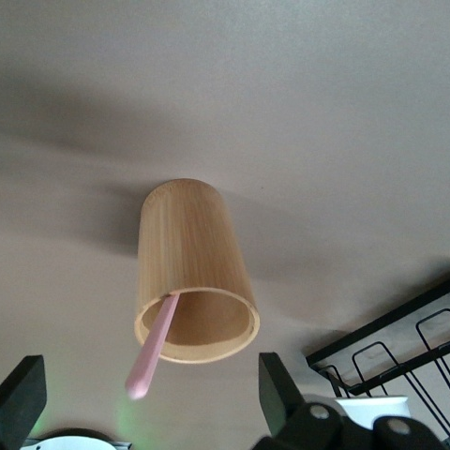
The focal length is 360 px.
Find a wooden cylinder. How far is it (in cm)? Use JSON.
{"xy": [188, 252], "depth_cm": 23.9}
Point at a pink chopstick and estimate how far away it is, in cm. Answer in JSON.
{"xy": [139, 382], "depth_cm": 13.3}
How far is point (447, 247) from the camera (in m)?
0.373
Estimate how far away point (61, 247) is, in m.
0.347
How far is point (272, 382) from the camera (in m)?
0.125
